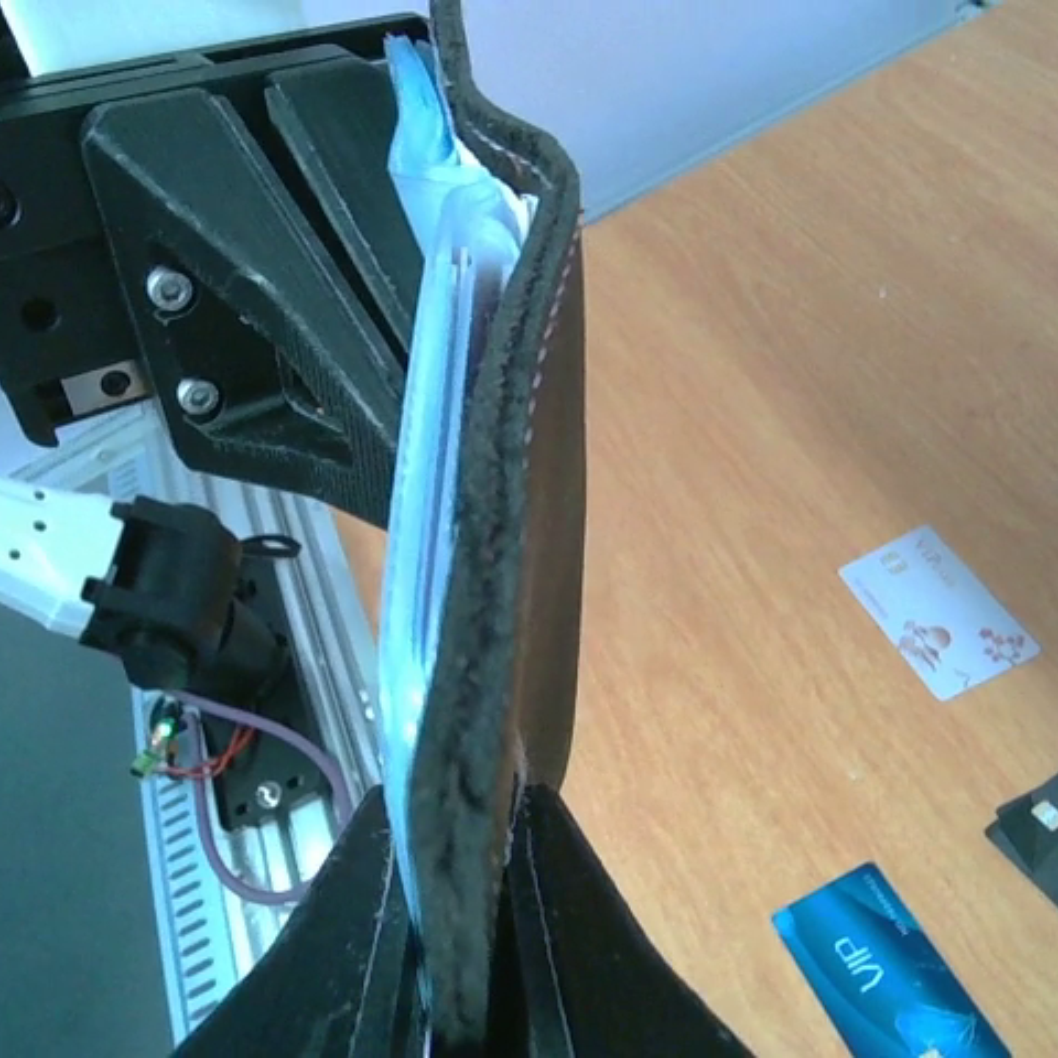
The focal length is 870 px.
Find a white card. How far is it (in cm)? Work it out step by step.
Location: (924, 596)
Opposite edges: (886, 547), (991, 675)
Size in pixels = √((991 - 886)² + (675 - 547)²) = 166 px
Actual size ≈ 8.1 cm
Depth = focal length · actual size / size in pixels = 870 · 8.1 / 166 = 42.5 cm
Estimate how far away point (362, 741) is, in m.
0.511
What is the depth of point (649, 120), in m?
0.723
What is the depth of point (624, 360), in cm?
60.1
